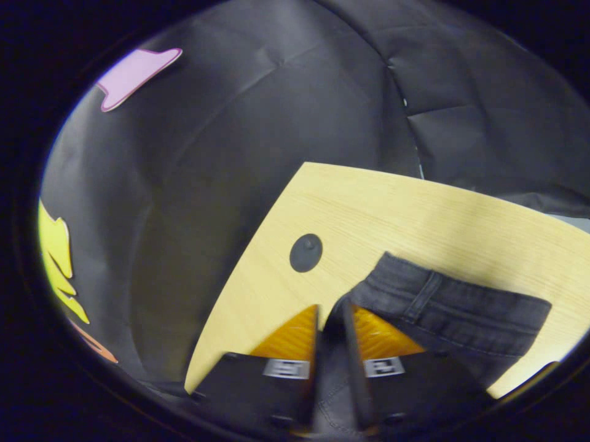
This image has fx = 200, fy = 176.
> If you measured from the camera, would the surface at (393, 217) or the surface at (498, 223) be closer?
I'd say the surface at (498, 223).
> How far is the surface at (385, 344) from where the picture was taken, in cm? Roughly is fine.
Estimated at 7cm.
> Of the surface at (193, 210) and the surface at (353, 191), which sits deeper in the scene?
The surface at (193, 210) sits farther back.
> Along the viewing direction, how far away is the surface at (345, 169), in cm? Roughly is fine.
Approximately 29cm.
> please estimate depth for the surface at (371, 78)
Answer in cm. Roughly is fine.
Close to 33cm.
> What's the distance between the surface at (393, 217) and the surface at (193, 210), in cm? Roughly is fine.
Straight line: 32cm.
> From the surface at (345, 169), how far is the surface at (385, 344), in cm? Roughly is fine.
Straight line: 27cm.
